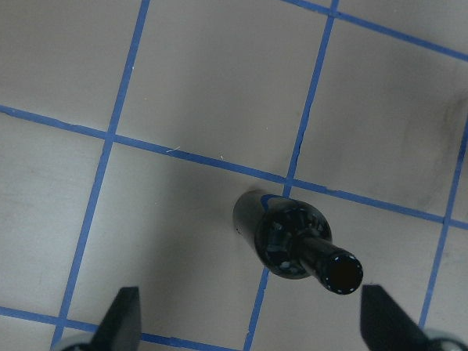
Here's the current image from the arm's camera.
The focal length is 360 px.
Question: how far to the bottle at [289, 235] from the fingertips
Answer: 161 millimeters.

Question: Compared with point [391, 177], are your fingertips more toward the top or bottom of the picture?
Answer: Bottom.

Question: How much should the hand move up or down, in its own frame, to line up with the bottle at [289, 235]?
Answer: Down 20 millimeters.

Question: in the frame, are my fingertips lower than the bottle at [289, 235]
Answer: Yes.

